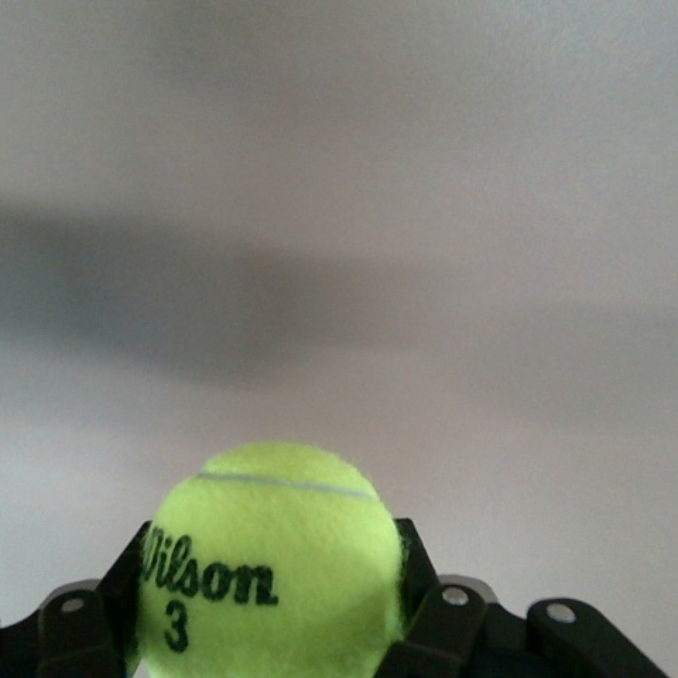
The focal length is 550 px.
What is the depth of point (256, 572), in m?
0.103
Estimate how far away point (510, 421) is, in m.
0.266
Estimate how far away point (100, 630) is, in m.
0.100
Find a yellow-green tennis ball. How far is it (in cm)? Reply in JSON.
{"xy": [271, 568], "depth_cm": 10.3}
